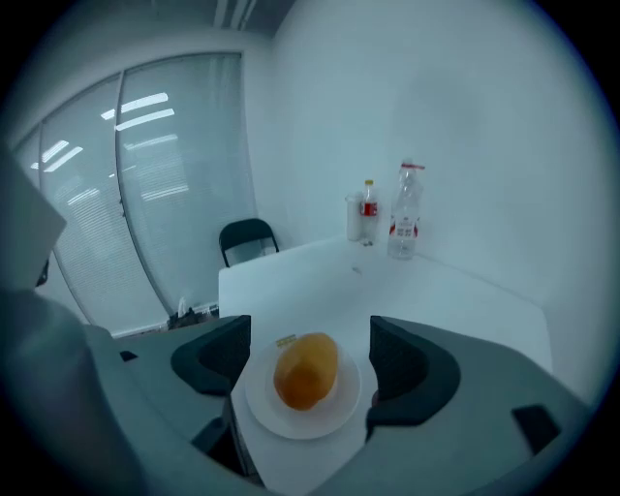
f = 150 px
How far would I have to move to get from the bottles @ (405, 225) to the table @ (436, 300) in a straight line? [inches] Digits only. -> 9.3
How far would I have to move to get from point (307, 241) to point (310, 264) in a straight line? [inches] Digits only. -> 20.9
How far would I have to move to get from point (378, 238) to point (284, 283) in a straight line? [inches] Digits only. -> 16.2
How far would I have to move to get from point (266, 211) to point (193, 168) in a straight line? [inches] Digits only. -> 28.5
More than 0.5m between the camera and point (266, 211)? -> yes
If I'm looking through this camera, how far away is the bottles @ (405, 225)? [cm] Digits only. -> 40.3
